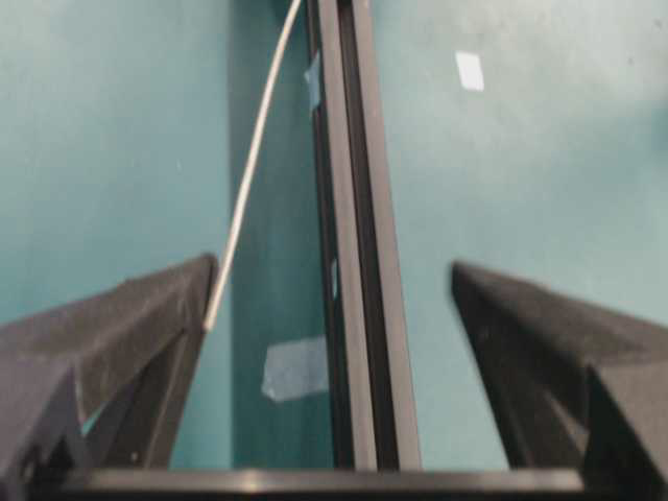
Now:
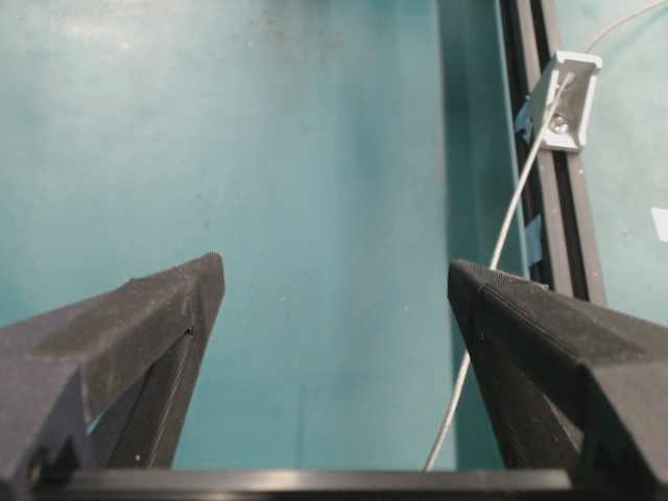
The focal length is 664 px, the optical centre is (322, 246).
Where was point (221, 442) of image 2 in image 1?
out of view
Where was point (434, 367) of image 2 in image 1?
[207, 229]
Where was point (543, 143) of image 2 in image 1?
out of view
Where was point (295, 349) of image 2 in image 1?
[40, 217]
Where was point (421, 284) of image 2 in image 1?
[194, 139]
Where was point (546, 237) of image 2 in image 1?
[323, 76]
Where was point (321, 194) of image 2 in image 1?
[75, 38]
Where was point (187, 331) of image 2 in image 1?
on the gripper
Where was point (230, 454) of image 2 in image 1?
out of view
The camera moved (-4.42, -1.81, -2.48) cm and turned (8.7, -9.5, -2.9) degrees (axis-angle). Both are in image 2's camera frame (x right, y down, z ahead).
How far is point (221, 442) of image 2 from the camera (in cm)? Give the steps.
Match in image 1: out of view, so can't triangulate
Depth ≈ 22.7 cm
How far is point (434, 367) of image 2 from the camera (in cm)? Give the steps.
Match in image 1: (207, 229)
Lens distortion: small
With the camera's turn undone = (207, 229) rotated by (-8.7, 9.5, 2.9) degrees = (316, 327)
Shift in x = 316 − 434 = -118 px
Pixels from centre = 316 − 322 = -6 px
Depth = (focal length × move right − pixels from centre × move ahead) / shift = (664 × (-4.42) − (-6) × (-2.48)) / (-118) = (-2934.88 − 14.88) / (-118) = -2949.76 / (-118) = 25.0 cm
